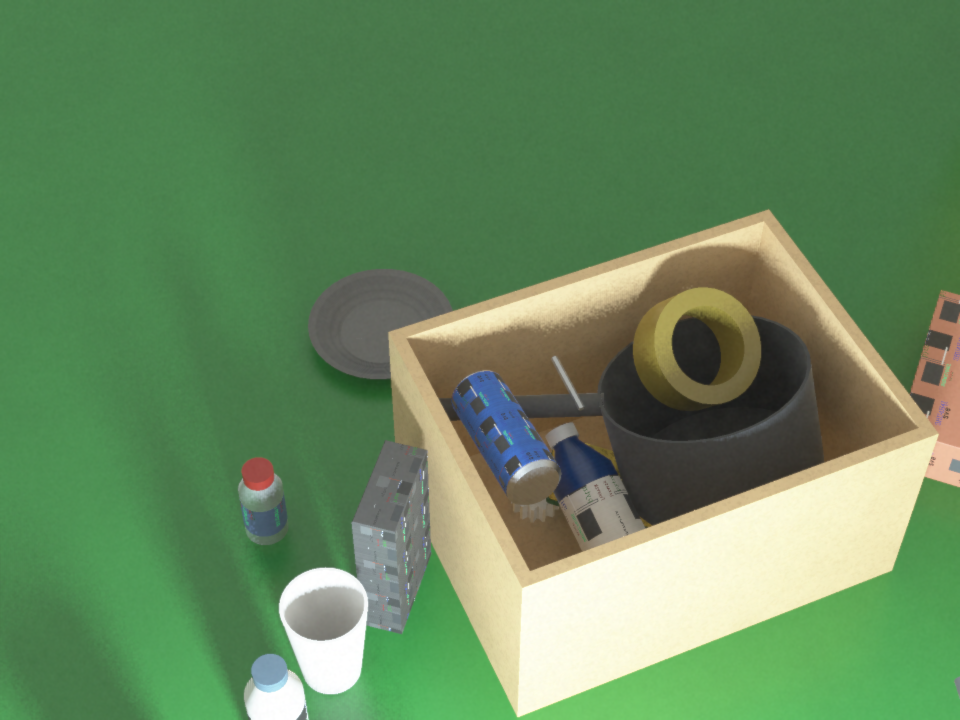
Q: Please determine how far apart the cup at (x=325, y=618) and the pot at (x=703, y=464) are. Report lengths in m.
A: 0.38
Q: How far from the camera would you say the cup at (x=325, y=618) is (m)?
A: 1.58
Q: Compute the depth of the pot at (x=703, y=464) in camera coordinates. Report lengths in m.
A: 1.52
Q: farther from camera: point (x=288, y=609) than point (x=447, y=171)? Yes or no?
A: No.
